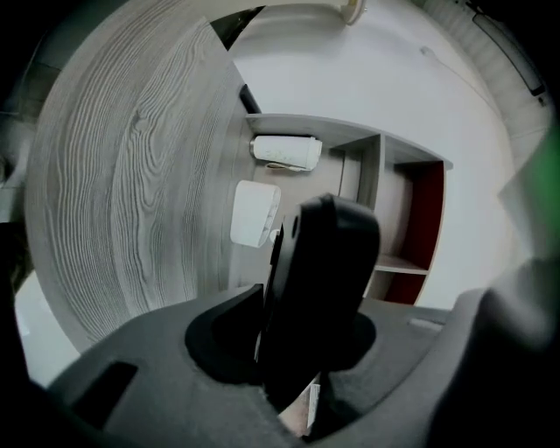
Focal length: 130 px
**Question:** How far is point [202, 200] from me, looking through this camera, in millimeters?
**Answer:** About 223 millimeters.

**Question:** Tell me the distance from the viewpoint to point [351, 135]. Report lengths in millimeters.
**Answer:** About 268 millimeters.

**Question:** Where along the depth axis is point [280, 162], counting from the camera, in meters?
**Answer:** About 0.36 meters.

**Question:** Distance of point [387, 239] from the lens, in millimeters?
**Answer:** About 360 millimeters.

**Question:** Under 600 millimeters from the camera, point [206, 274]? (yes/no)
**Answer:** Yes.

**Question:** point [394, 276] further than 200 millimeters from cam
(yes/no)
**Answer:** Yes.

